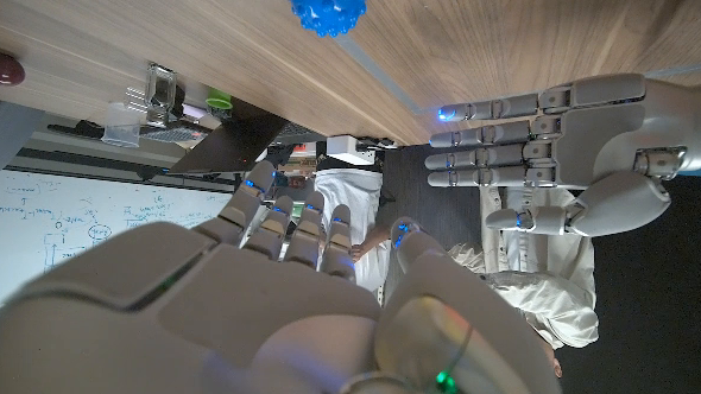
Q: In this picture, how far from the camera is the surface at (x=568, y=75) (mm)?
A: 352 millimeters.
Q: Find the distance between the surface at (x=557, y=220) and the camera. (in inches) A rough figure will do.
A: 9 inches.
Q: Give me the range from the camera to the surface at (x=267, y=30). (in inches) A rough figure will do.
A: 12 inches.
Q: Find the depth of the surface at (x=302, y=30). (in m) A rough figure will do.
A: 0.29 meters.
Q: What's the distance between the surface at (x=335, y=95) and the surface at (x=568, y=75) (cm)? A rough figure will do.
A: 33 centimeters.
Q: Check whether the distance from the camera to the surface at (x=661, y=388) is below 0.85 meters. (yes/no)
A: No.
